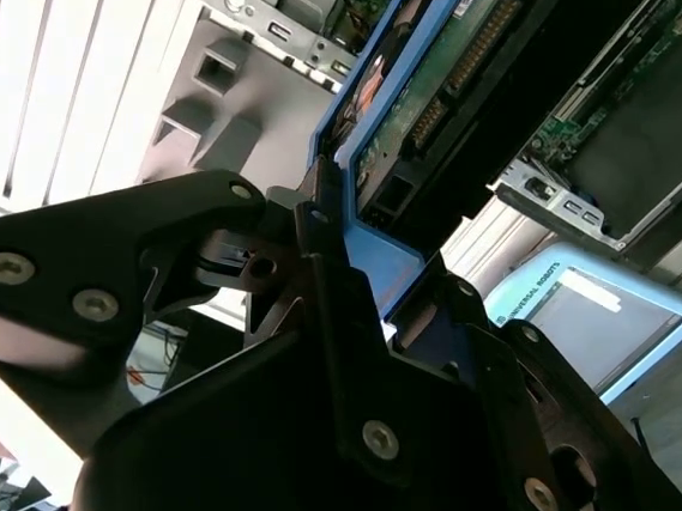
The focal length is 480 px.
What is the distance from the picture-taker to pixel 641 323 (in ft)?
1.734

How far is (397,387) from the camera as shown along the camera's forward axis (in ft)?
0.251

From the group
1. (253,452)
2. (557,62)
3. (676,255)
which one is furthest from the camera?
(676,255)

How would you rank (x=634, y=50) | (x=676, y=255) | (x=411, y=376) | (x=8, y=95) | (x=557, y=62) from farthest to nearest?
(x=676, y=255) → (x=8, y=95) → (x=634, y=50) → (x=557, y=62) → (x=411, y=376)

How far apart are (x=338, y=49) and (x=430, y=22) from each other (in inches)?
4.95

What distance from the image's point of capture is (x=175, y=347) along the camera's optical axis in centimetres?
144.5

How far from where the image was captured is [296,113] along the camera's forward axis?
42.8 centimetres

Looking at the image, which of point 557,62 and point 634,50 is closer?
point 557,62

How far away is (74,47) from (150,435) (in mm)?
459

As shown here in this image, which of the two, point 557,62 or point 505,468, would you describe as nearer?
point 505,468

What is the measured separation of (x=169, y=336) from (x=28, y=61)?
3.662 feet

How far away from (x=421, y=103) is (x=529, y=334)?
6.6 centimetres

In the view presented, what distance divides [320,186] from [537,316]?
1.465ft

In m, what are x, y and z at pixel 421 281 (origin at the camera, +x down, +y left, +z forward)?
(0.007, -0.023, 0.135)

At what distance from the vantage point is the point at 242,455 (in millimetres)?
61

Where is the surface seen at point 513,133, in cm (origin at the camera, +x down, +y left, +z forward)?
(-3.1, -4.3, 11.9)

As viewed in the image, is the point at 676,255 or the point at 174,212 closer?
the point at 174,212

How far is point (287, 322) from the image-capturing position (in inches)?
3.76

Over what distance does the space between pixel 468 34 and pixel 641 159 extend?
0.291 metres

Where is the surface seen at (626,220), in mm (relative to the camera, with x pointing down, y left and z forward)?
(-23, -190, 316)

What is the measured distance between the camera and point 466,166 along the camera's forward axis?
0.124 meters

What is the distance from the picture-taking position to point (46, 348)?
0.204 feet

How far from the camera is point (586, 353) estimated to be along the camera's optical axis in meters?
0.553
